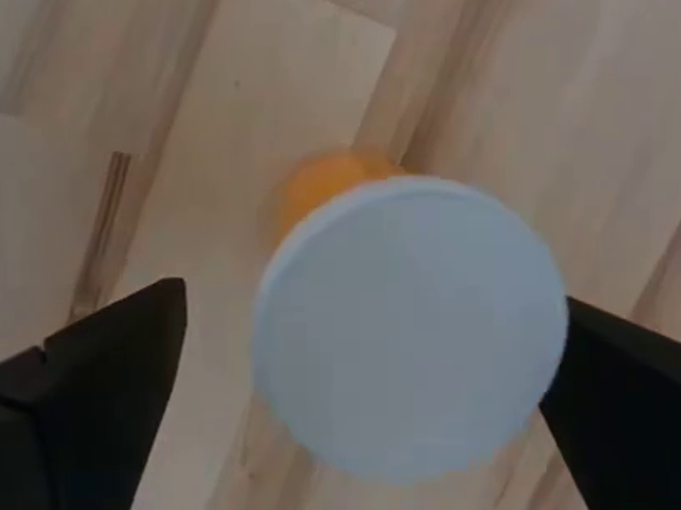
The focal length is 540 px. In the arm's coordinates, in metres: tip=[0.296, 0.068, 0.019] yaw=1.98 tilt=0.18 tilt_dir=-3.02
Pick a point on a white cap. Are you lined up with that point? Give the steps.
White cap: at (409, 343)
Going straight down, the gripper lands at: (360, 311)
Offset right in the picture ≈ 0.002 m
Offset up in the picture ≈ 0.008 m (measured in the arm's xy plane; from this camera angle, the point appears below the landing spot)
Picture right, in the arm's axes = (cos(yaw), sin(yaw)) = (cos(1.98), sin(1.98)) = (-0.398, 0.917)
Picture up, in the arm's axes = (-sin(yaw), cos(yaw)) = (-0.917, -0.398)
Move = offset right · picture right + offset up · picture up = 0.002 · (-0.398, 0.917) + 0.008 · (-0.917, -0.398) = (-0.008, -0.001) m
Target = tip + move = (0.296, 0.068) + (-0.008, -0.001) = (0.288, 0.067) m
Distance to move = √((-0.008)² + (-0.001)²) = 0.008 m
Lined up (within 0.02 m)? 0.008 < 0.02, so yes
